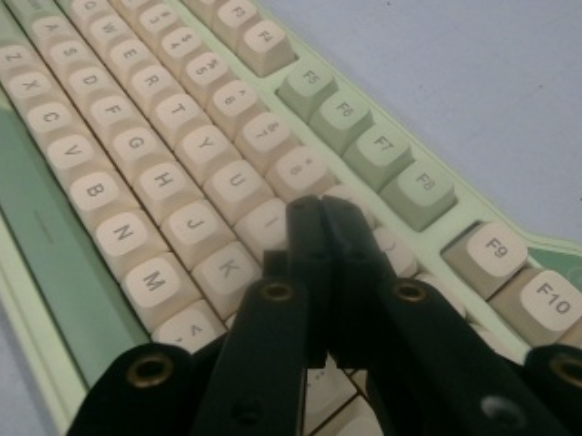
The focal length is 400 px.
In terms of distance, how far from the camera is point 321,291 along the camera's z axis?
78 mm

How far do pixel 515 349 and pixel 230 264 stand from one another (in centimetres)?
8.1

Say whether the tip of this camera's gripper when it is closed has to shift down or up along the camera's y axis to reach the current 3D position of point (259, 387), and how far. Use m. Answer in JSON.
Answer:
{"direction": "down", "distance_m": 0.016}

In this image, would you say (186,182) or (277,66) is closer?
(186,182)

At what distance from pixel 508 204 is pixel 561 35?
14.0cm

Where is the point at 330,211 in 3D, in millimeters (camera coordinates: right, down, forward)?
(9, -1, 91)

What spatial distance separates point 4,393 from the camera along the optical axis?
118 mm

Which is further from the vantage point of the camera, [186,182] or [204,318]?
[186,182]

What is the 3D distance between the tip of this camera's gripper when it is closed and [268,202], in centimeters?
2.1

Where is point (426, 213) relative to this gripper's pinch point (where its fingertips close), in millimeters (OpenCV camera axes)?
(34, -8, 10)

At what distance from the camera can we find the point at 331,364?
0.325 feet

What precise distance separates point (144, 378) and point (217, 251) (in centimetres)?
5.9

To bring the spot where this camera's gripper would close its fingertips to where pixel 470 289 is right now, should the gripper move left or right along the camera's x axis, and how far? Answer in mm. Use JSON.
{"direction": "right", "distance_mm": 45}

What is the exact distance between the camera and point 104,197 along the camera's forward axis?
12.2 centimetres

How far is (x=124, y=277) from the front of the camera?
0.11 m

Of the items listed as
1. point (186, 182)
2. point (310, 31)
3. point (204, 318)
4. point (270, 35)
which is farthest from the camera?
point (310, 31)

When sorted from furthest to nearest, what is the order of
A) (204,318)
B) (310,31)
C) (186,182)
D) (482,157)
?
(310,31) > (482,157) > (186,182) > (204,318)

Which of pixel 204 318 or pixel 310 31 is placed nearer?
pixel 204 318

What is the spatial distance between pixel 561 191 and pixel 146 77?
181mm

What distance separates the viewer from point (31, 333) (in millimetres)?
109

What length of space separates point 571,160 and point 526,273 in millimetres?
105

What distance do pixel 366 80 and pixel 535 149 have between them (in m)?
0.09

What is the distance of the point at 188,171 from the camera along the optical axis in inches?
5.26

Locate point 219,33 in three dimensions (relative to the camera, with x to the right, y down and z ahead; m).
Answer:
(-0.030, -0.077, 0.163)

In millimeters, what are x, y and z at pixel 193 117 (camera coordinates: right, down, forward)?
(-34, -35, 138)

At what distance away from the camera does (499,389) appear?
0.168 feet

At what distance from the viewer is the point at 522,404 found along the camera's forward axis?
0.05m
